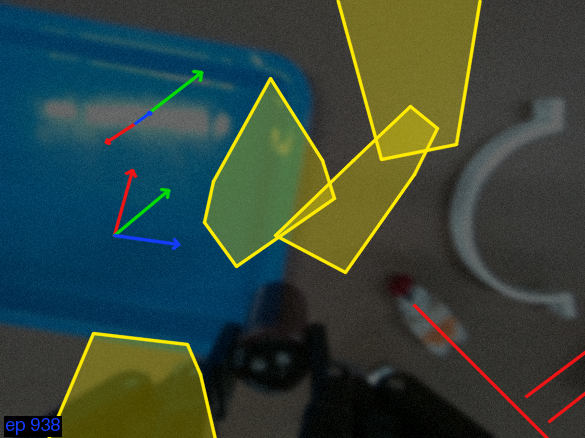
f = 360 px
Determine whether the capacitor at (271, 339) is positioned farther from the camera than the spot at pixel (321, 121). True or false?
False
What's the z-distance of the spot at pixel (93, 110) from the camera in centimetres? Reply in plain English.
Estimated at 30.5cm.
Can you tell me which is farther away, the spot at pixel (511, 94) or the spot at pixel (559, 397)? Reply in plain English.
The spot at pixel (559, 397) lies farther out.
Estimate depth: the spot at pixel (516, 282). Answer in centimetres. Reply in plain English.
The depth is 34.2cm.
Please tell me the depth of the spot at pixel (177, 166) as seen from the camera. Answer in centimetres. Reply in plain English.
Depth: 31.5cm.
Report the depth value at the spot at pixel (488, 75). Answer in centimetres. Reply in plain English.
30.3cm from the camera.
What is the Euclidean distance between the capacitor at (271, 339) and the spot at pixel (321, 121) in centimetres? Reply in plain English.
~22.4cm
